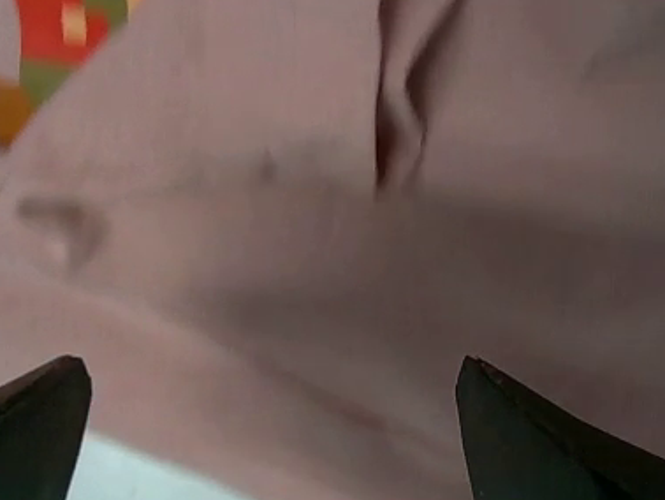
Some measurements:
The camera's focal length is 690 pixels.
The distance between the camera and the spot at (20, 270) comes out to 9 in.
The spot at (375, 34) has a depth from the camera of 6 in.
In camera coordinates, the spot at (613, 104) has a depth of 5 in.
From the viewpoint of this photo, the spot at (556, 60) is 5 in away.
The spot at (347, 43) is at a depth of 6 in.
In camera coordinates, the spot at (618, 264) has a depth of 6 in.
Measured from the camera, the spot at (447, 451) is 7 in away.
